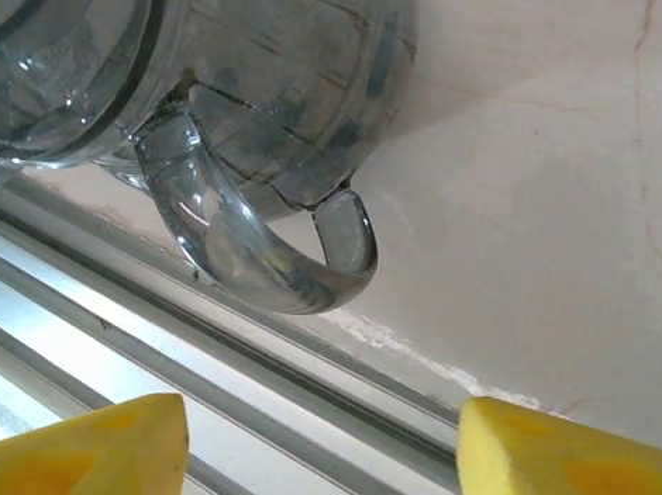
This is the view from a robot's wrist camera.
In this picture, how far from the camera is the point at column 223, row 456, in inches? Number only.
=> 7.9
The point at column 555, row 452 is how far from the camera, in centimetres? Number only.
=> 7.2
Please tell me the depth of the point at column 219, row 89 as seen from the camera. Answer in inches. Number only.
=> 4.1
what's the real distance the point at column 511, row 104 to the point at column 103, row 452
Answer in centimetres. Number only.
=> 13.2
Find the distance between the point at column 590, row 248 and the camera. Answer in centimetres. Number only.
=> 14.9
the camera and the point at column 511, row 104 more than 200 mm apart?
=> No.
